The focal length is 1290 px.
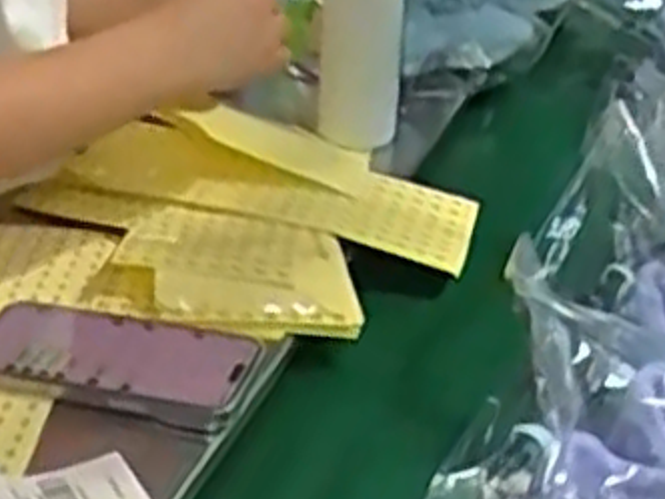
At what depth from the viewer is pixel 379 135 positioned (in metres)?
1.020

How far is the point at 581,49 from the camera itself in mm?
1290

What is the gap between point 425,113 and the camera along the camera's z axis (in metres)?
1.157

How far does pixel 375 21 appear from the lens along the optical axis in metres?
0.986

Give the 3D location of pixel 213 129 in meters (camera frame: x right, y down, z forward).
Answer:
(-0.086, -0.087, 0.932)

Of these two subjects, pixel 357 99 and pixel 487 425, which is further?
pixel 357 99

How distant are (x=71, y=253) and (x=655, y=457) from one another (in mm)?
411

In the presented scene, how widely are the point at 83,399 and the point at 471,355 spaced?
0.773ft

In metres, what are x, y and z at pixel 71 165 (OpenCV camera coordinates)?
(-0.184, -0.059, 0.903)

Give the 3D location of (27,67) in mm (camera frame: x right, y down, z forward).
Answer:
(-195, -117, 820)

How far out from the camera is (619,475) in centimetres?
60.3

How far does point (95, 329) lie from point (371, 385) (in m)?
0.169

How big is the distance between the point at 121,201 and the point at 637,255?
0.347 m

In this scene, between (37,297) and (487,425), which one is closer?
(487,425)

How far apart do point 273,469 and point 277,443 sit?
17 mm

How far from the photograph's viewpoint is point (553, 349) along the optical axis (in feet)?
1.910

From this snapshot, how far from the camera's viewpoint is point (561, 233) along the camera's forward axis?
72.8 centimetres

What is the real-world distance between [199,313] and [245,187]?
5.98 inches

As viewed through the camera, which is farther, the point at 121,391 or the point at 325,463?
the point at 325,463

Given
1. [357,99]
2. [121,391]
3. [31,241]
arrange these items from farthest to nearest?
[357,99]
[31,241]
[121,391]

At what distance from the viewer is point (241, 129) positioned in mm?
932

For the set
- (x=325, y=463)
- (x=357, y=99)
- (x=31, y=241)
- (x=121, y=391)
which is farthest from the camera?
(x=357, y=99)

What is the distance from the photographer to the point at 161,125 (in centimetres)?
94.7
